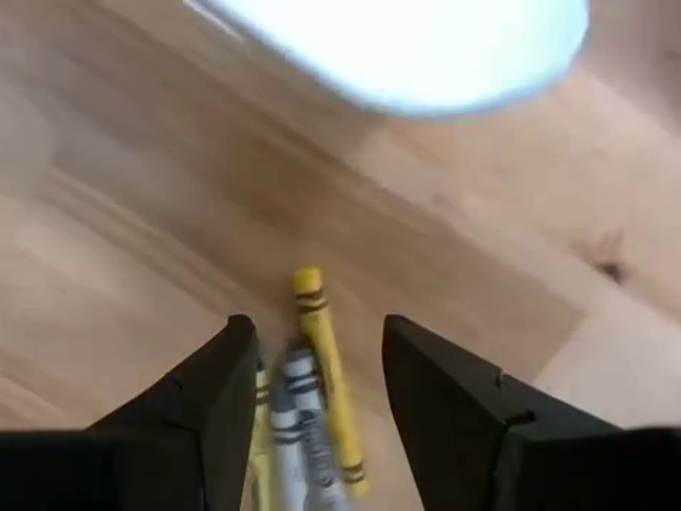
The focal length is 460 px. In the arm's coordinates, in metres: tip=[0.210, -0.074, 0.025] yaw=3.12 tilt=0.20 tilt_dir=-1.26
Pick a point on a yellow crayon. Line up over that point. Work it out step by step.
Yellow crayon: at (325, 372)
Spot straight below the gripper: (323, 293)
Offset right in the image ~ 0.001 m
Offset up in the image ~ -0.026 m
Image right, in the arm's axes = (cos(yaw), sin(yaw)) = (cos(3.12), sin(3.12)) = (-1.000, 0.022)
Image up, in the arm's axes = (-sin(yaw), cos(yaw)) = (-0.022, -1.000)
Move = offset right * image right + offset up * image up = 0.001 * (-1.000, 0.022) + (-0.026) * (-0.022, -1.000) = (0.000, 0.026) m
Goal = tip + move = (0.210, -0.074) + (0.000, 0.026) = (0.210, -0.048) m
Length of the move = sqrt(0.000**2 + 0.026**2) = 0.026 m
Lined up to begin with (within 0.02 m)? 0.026 >= 0.02, so no
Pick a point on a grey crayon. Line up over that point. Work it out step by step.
Grey crayon: at (302, 405)
Spot straight below the gripper: (323, 293)
Offset right in the image ~ -0.006 m
Offset up in the image ~ -0.038 m
Image right, in the arm's axes = (cos(yaw), sin(yaw)) = (cos(3.12), sin(3.12)) = (-1.000, 0.022)
Image up, in the arm's axes = (-sin(yaw), cos(yaw)) = (-0.022, -1.000)
Move = offset right * image right + offset up * image up = -0.006 * (-1.000, 0.022) + (-0.038) * (-0.022, -1.000) = (0.007, 0.038) m
Goal = tip + move = (0.210, -0.074) + (0.007, 0.038) = (0.217, -0.036) m
Length of the move = sqrt(0.007**2 + 0.038**2) = 0.039 m
Lined up to begin with (within 0.02 m)? 0.039 >= 0.02, so no
